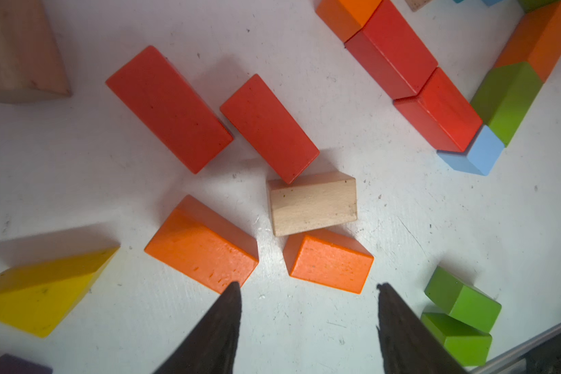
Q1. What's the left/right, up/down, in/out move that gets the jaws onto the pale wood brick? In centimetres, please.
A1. 0.4 to the right / 0.0 up / 6.0 forward

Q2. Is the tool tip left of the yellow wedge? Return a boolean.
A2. false

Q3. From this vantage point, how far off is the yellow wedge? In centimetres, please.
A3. 11.8

